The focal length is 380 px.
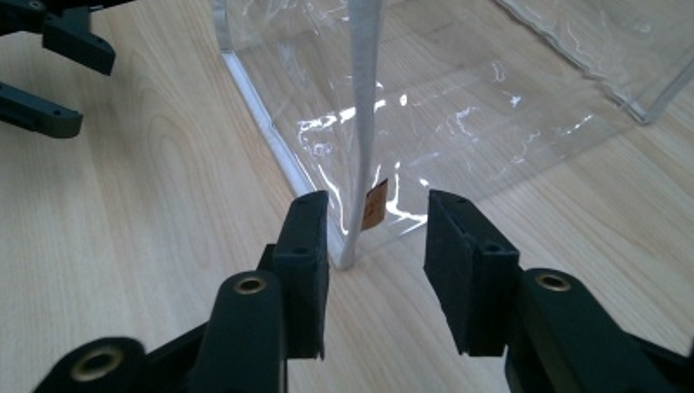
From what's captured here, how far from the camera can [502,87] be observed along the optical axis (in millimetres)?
283

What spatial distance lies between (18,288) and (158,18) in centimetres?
23.8

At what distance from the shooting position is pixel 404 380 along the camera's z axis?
183 millimetres

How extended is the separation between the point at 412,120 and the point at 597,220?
0.434 ft

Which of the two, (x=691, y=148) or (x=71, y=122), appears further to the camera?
(x=691, y=148)

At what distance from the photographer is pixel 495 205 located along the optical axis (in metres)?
0.23

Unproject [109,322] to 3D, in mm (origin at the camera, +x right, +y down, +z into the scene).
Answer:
(-124, 66, 195)

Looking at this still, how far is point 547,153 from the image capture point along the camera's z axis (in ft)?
0.83

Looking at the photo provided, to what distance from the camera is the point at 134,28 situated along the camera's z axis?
315 millimetres

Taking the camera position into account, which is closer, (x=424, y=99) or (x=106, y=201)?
(x=106, y=201)

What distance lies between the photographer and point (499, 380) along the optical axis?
0.600ft

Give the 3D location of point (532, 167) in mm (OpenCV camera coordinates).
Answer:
(122, -19, 247)

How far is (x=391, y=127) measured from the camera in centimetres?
26.3

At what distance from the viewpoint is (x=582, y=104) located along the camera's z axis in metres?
0.27

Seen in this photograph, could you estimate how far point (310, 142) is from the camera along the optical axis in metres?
0.26

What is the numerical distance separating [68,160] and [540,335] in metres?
0.29

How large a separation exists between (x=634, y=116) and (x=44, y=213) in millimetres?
399

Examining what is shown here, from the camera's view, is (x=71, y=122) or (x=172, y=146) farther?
(x=172, y=146)

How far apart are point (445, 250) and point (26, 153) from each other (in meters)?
0.29

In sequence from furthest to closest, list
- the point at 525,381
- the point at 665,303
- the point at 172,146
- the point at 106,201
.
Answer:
the point at 172,146
the point at 106,201
the point at 665,303
the point at 525,381

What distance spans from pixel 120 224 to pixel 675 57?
42.6 cm

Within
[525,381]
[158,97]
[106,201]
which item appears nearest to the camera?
[525,381]

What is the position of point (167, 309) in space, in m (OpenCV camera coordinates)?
(-0.095, 0.060, 0.198)
